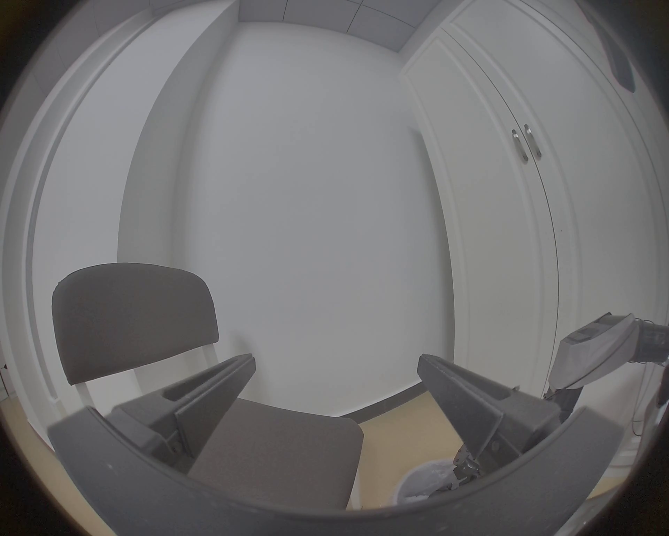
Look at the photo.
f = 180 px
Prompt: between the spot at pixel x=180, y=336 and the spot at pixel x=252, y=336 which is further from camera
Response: That's the spot at pixel x=252, y=336.

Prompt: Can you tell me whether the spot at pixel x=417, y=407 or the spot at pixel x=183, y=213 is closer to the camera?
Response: Looks like the spot at pixel x=183, y=213.

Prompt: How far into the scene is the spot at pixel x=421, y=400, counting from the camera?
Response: Around 0.781 m.

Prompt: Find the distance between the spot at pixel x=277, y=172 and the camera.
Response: About 0.668 m.

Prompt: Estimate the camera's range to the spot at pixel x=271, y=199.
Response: Close to 0.654 m.

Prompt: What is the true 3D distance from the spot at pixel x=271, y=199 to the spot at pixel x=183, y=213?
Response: Just about 0.348 m.

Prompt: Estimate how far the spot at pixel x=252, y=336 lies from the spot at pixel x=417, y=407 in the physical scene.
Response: Just about 0.882 m.

